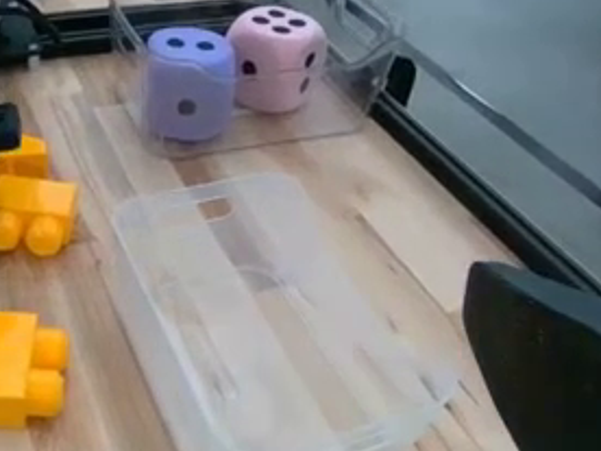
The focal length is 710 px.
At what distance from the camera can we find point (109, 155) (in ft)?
2.034

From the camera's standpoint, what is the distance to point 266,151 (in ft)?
2.207

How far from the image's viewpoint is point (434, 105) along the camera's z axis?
264.6 cm

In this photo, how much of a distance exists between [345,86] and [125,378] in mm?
393

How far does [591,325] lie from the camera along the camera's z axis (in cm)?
9.2

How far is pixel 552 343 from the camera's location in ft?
0.321

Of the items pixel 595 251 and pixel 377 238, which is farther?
pixel 595 251

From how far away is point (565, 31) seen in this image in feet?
10.981

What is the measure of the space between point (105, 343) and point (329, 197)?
253mm

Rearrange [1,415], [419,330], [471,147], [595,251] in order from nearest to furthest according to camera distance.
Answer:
[1,415] → [419,330] → [595,251] → [471,147]

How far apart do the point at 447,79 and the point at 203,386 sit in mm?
2506

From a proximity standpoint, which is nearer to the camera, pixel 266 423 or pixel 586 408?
pixel 586 408

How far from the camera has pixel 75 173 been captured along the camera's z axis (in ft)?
1.939

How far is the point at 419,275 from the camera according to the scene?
584 millimetres

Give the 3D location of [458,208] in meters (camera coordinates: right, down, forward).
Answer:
(0.132, -0.017, 0.660)

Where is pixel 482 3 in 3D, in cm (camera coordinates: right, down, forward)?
(81.7, -103.2, 345.3)

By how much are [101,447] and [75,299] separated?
0.117m

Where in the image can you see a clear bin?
[362,31]
